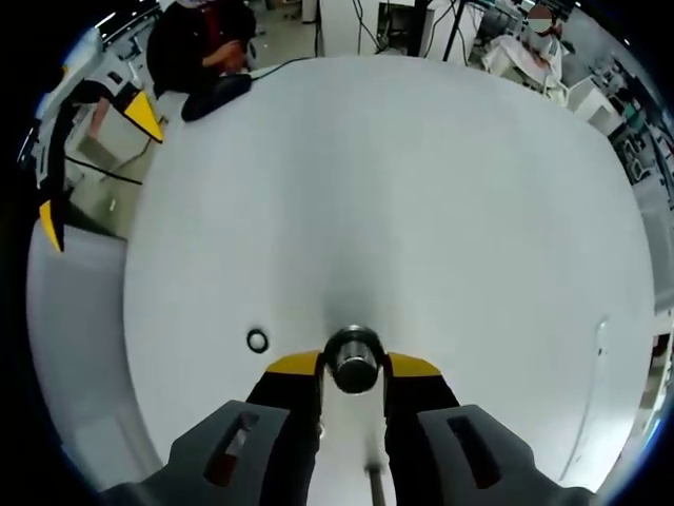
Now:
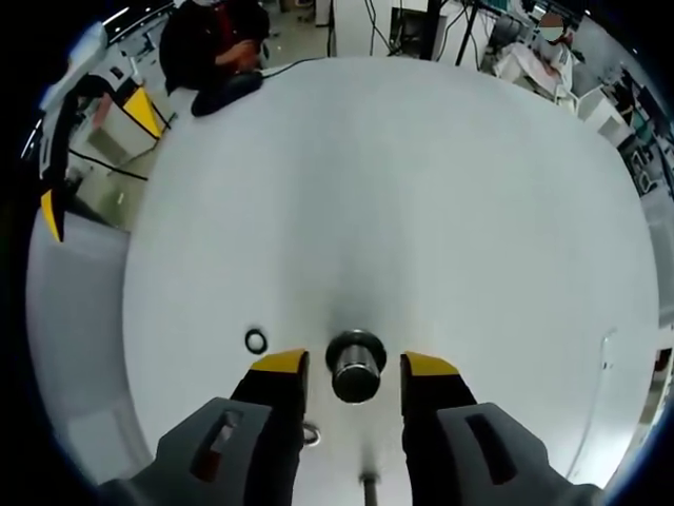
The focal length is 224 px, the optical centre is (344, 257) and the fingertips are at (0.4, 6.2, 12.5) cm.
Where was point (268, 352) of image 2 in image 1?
[274, 351]
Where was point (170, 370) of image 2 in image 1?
[174, 375]
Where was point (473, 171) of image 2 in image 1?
[461, 168]
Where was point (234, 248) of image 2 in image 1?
[232, 250]
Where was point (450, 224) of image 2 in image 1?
[438, 221]
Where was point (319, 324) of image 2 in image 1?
[317, 322]
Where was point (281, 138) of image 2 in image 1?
[273, 140]
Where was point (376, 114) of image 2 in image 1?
[365, 114]
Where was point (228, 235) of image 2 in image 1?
[225, 238]
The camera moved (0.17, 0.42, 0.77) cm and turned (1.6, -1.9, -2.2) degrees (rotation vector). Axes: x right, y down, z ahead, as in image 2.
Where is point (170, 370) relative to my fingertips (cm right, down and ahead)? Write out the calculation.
Match in image 1: (174, 375)
Lens distortion: too large to triangulate
Depth by eye ≈ 13.7 cm
Right of the camera ≈ -15.8 cm
Down from the camera ≈ 10.2 cm
From the fingertips = (right, down, depth) − fingertips = (-15.8, 10.2, 13.7) − (0.4, 6.2, 12.5) = (-16.2, 4.0, 1.2) cm
Between the fingers? no
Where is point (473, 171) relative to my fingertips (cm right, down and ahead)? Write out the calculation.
Match in image 1: (461, 168)
Lens distortion: too large to triangulate
Depth by eye ≈ 17.2 cm
Right of the camera ≈ 12.0 cm
Down from the camera ≈ -8.1 cm
From the fingertips = (right, down, depth) − fingertips = (12.0, -8.1, 17.2) − (0.4, 6.2, 12.5) = (11.6, -14.3, 4.7) cm
Between the fingers? no
